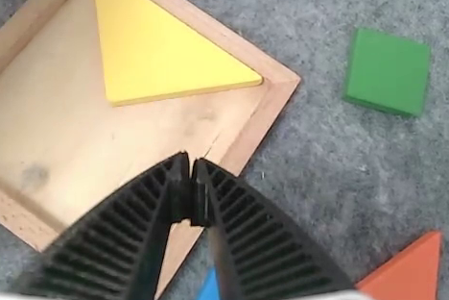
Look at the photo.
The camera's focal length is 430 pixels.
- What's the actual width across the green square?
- 38 mm.
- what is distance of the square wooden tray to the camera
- 195 mm.
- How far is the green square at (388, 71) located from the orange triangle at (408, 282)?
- 91 mm.
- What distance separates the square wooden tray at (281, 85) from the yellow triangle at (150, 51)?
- 61 mm.
